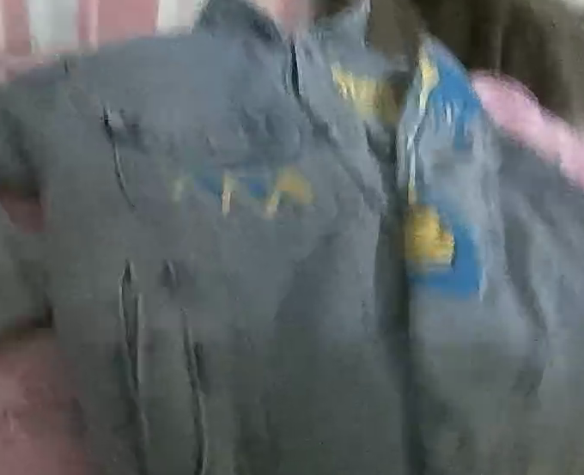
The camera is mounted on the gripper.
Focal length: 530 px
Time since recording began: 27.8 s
<question>the depth at the point located at <226, 288>?</question>
<answer>From the viewpoint of this photo, the point located at <226, 288> is 23.1 cm away.</answer>
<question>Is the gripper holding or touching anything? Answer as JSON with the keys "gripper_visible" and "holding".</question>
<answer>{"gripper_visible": false, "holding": "cannot tell, as no gripper is clearly in view"}</answer>
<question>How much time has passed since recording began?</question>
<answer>27.8 seconds</answer>
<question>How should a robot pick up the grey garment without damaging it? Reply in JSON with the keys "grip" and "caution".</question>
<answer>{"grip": "pinch a fold of the fabric gently, such as at the collar or shoulder", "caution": "lift slowly so the cloth does not snag or bunch up"}</answer>
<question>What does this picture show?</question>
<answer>A blurry close view of a grey jacket-like garment with blue and yellow markings, with pink and striped material behind it.</answer>
